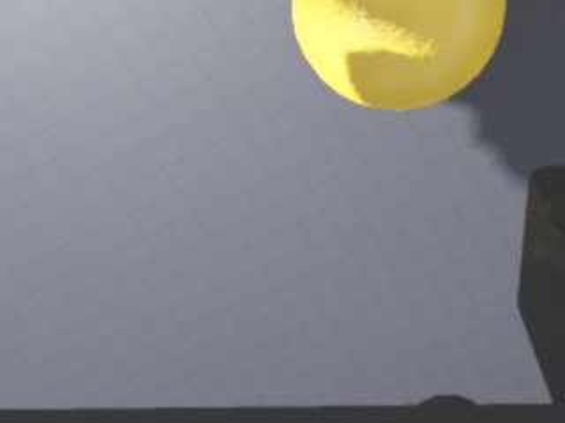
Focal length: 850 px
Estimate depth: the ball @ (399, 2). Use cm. approximately 19.6 cm
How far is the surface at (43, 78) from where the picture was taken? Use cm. approximately 27.0 cm
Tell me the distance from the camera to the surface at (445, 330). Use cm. approximately 31.4 cm
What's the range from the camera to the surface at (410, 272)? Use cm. approximately 30.1 cm
